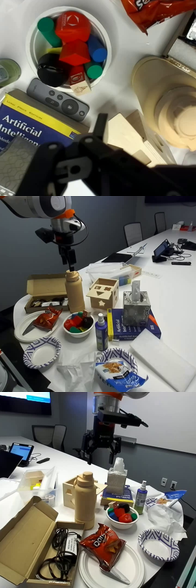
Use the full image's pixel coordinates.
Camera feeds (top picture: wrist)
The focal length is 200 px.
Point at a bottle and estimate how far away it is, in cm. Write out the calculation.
Location: (173, 78)
Edges: (151, 129), (193, 77)
Size in pixels = √((193 - 151)² + (129 - 77)²) = 67 px
Real size ≈ 8.8 cm
Distance = focal length · real size / size in pixels = 200 · 8.8 / 67 = 26.3 cm
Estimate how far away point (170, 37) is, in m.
0.429
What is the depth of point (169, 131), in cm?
22.5
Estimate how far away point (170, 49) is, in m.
0.397
